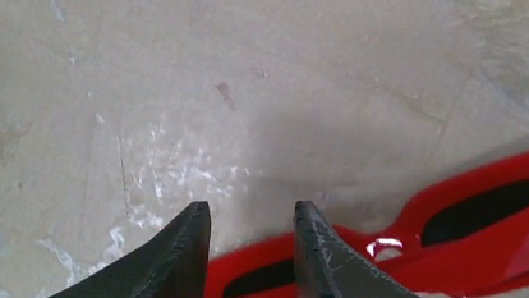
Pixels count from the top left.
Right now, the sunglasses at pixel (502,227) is 8 centimetres from the gripper tips.
